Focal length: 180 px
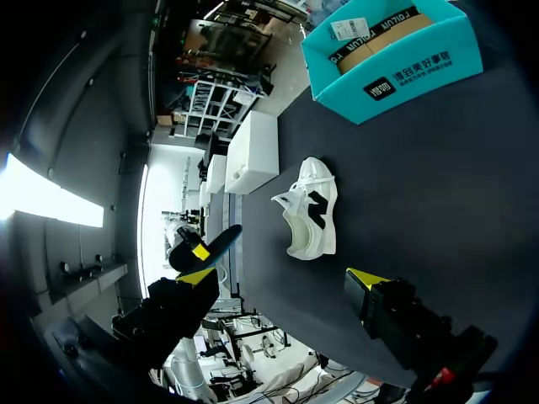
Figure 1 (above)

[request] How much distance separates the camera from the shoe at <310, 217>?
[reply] 0.43 metres
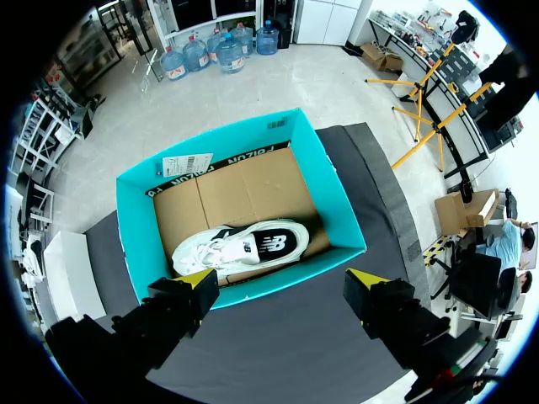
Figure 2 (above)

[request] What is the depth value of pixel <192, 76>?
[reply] 1.45 metres
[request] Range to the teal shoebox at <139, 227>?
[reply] 0.29 metres
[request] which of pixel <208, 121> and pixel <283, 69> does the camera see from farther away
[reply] Pixel <283, 69>
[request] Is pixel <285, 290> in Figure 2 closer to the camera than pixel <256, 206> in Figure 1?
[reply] Yes
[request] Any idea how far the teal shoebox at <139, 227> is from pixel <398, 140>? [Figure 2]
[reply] 2.04 metres
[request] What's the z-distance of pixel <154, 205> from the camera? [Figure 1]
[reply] 3.88 metres
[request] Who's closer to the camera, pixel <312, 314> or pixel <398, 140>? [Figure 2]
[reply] Pixel <312, 314>
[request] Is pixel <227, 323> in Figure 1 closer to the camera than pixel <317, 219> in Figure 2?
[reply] No
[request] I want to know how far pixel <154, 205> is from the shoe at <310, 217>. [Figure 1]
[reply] 4.93 metres
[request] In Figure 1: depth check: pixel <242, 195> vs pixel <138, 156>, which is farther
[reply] Pixel <138, 156>
